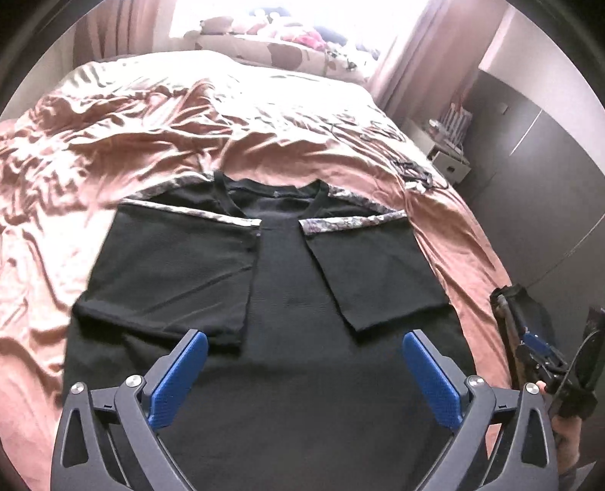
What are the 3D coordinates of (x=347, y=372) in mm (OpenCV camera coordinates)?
(53, 148, 241)

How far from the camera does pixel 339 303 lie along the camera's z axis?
29.9 cm

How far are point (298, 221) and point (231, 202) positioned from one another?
11.3 centimetres

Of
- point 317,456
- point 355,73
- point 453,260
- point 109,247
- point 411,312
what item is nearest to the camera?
point 317,456

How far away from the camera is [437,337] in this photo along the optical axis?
302mm

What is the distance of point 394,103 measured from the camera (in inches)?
47.36

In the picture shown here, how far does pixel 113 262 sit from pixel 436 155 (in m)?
1.49

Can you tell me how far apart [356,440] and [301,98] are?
940 millimetres

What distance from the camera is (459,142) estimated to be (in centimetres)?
122.4

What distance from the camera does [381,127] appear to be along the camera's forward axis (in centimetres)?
75.4

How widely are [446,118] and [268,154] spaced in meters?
1.46

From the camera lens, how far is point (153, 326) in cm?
20.7

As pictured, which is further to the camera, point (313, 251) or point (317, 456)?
point (313, 251)

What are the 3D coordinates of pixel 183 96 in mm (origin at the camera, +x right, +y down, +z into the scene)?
(-329, -421, 491)

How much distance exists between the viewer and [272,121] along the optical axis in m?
0.54

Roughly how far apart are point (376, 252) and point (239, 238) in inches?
8.75

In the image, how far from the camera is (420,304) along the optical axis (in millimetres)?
329

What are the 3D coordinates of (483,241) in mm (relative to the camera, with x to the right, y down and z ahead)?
(523, -22, 527)

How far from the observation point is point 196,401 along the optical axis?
0.580ft

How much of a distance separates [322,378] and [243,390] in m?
0.09

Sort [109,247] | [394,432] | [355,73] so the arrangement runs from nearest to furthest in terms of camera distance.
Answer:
[394,432]
[109,247]
[355,73]

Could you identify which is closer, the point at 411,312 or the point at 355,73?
the point at 411,312

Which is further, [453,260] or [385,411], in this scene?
[453,260]
